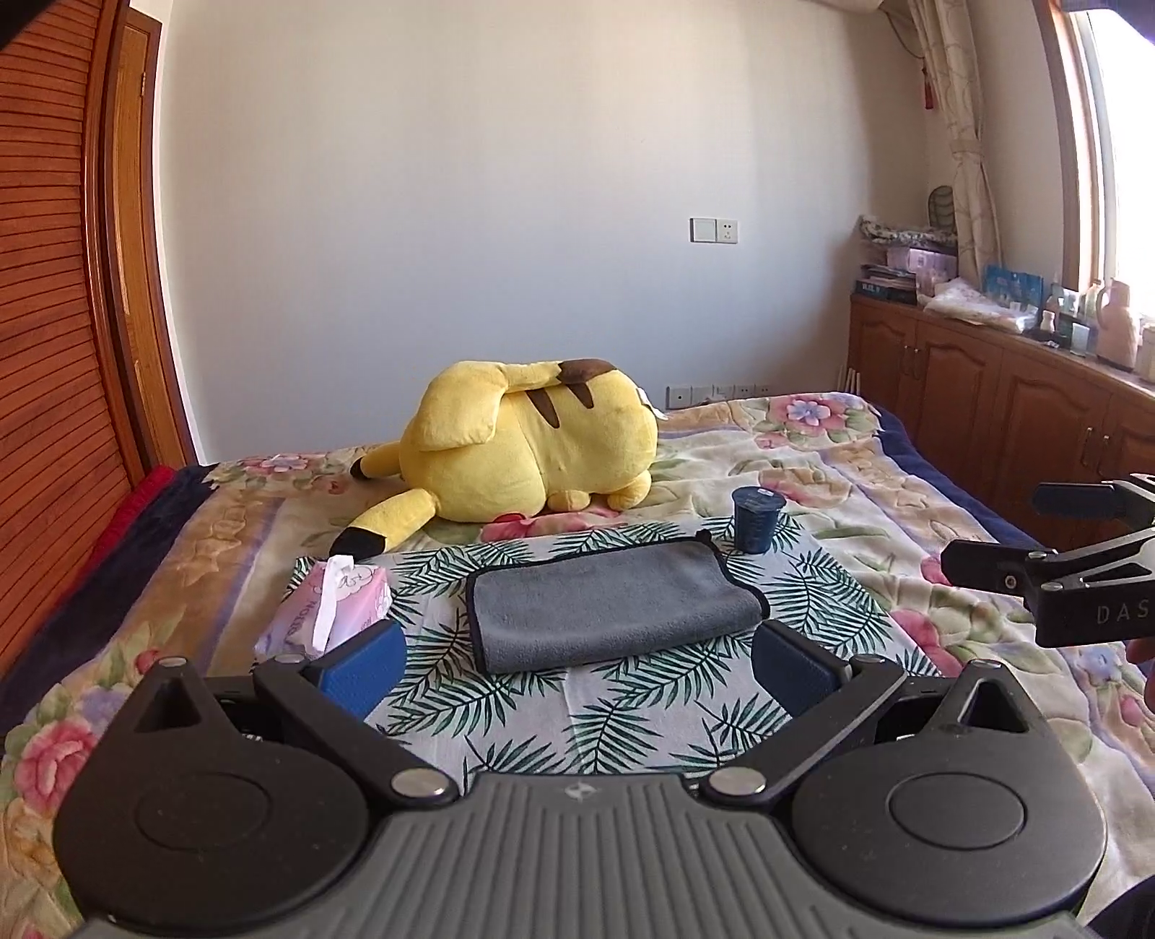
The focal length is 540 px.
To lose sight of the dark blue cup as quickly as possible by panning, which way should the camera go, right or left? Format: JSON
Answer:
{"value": "left"}
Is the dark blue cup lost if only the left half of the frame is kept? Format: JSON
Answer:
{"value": "yes"}
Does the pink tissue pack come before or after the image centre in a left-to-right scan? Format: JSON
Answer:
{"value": "before"}
